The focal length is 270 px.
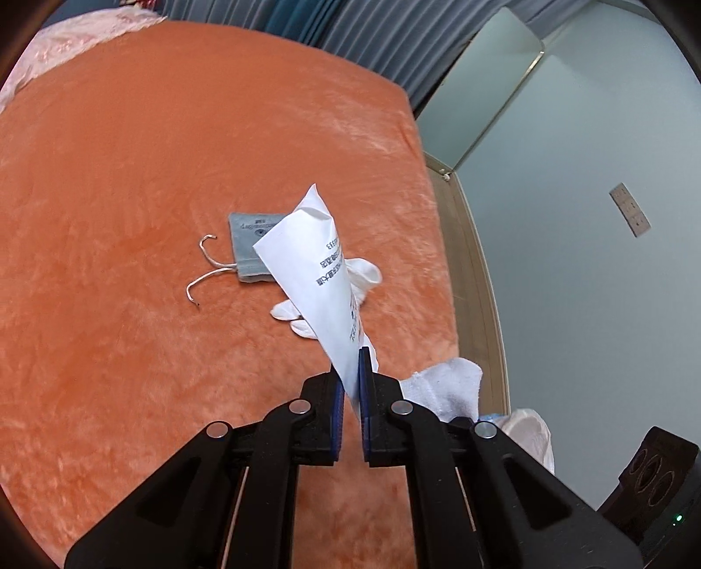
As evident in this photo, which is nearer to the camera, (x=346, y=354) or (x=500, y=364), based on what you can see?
(x=346, y=354)

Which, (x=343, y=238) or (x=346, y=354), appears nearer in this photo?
(x=346, y=354)

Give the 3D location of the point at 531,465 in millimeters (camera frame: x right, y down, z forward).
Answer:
(48, 48, 47)

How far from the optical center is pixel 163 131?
12.50 inches

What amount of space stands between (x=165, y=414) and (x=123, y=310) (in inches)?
4.33

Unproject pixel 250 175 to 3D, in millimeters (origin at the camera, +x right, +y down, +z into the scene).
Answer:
(-147, -161, 353)

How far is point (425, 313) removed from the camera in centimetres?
37.4

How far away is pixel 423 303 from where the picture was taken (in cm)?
38.3

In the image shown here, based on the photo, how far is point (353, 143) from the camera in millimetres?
520

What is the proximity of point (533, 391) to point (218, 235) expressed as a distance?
1.224 metres

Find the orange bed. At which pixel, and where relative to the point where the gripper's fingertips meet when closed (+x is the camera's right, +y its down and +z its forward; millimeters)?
(132,219), offset (-263, -114, 109)

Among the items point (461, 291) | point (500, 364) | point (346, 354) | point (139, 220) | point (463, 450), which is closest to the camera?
point (463, 450)

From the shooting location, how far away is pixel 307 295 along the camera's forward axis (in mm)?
93

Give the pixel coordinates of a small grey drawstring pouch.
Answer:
[248,250]

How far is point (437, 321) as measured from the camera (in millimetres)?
380

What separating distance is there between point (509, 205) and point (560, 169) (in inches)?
15.56

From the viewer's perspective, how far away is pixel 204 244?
27.4cm

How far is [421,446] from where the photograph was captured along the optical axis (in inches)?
2.44

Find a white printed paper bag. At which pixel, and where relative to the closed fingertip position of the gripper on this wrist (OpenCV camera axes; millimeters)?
[307,263], offset (-15, -43, -35)

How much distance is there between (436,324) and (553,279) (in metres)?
0.977
